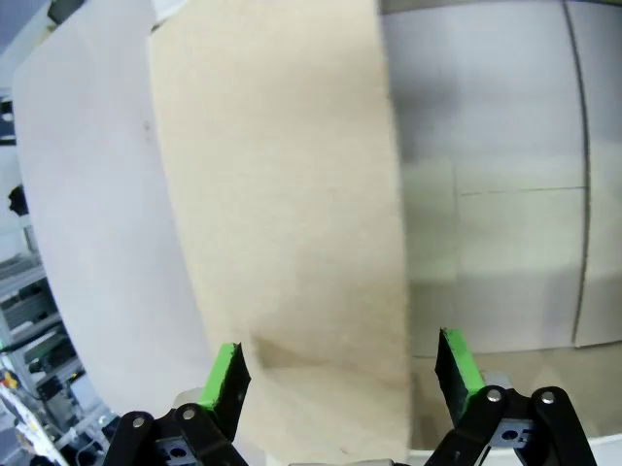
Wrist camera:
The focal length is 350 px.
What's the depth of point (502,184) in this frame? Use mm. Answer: 203 millimetres
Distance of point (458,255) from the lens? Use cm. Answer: 22.7 centimetres
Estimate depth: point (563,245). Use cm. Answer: 19.7 centimetres
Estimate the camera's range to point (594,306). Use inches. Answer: 7.7 inches
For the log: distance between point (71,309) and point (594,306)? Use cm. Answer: 62.8 centimetres
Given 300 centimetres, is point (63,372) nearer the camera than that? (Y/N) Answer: Y
